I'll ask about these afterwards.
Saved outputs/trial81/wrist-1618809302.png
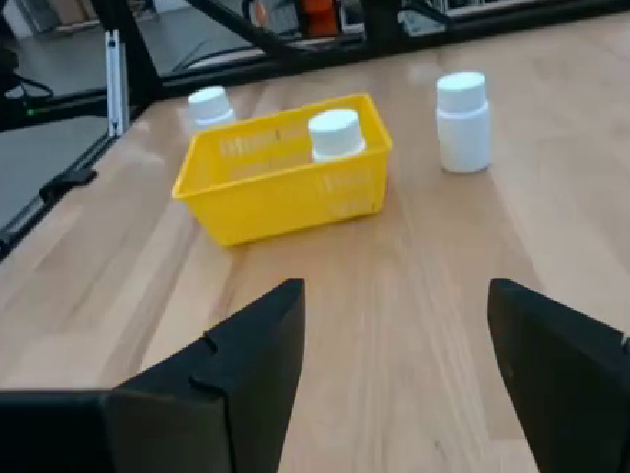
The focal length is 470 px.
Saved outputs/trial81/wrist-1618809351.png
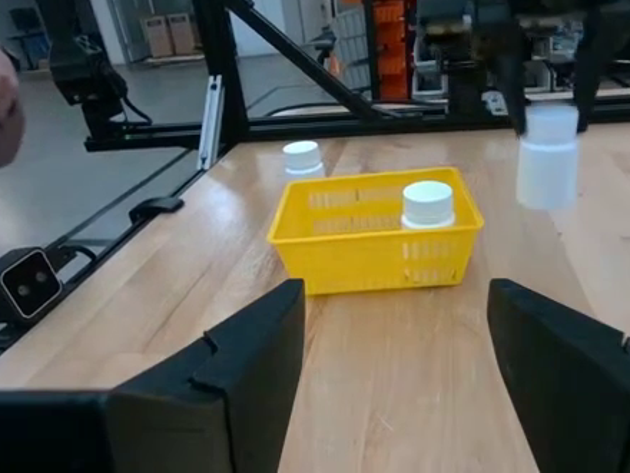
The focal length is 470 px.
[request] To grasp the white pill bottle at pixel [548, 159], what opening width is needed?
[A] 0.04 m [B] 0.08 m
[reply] [A]
